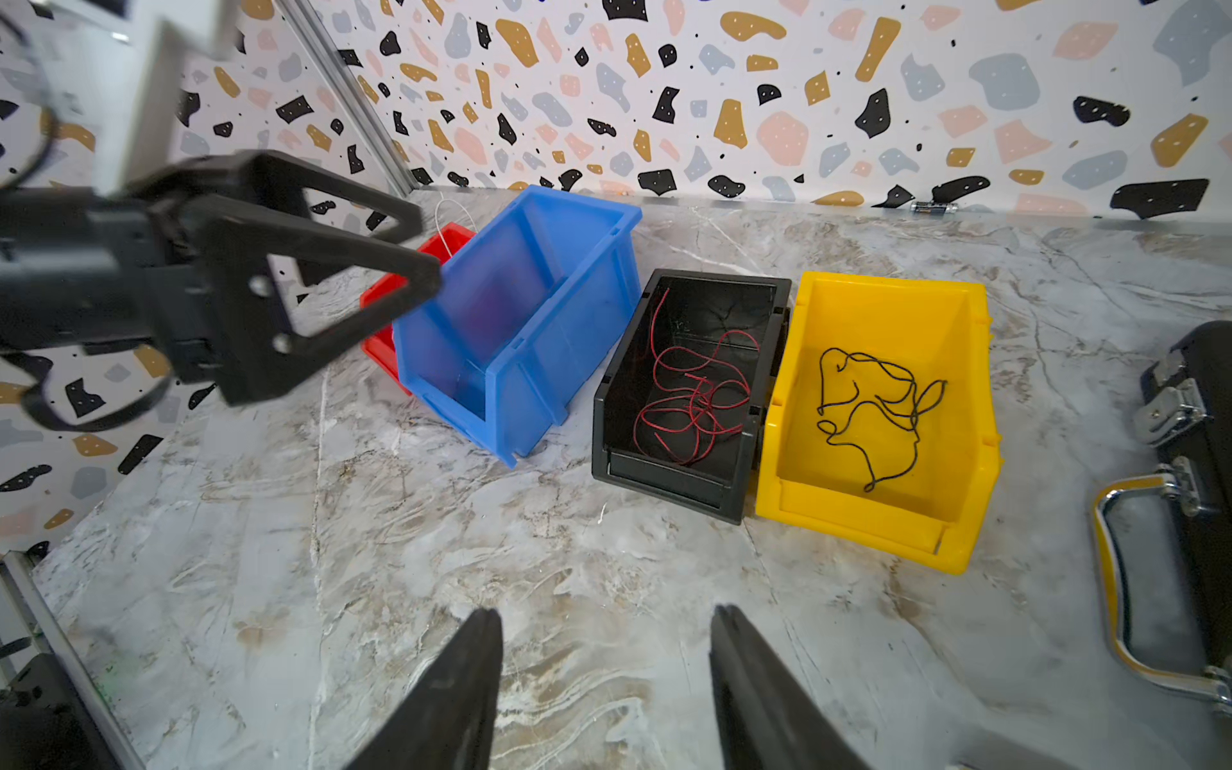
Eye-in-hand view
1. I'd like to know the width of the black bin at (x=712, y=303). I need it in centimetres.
12.1 centimetres
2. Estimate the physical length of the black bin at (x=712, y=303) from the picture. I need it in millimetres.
183 millimetres
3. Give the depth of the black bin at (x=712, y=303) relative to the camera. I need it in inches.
15.5 inches
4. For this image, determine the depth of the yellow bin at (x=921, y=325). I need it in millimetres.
334 millimetres
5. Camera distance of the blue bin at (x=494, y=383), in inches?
13.4 inches
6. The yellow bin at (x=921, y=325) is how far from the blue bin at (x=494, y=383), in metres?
0.336 metres
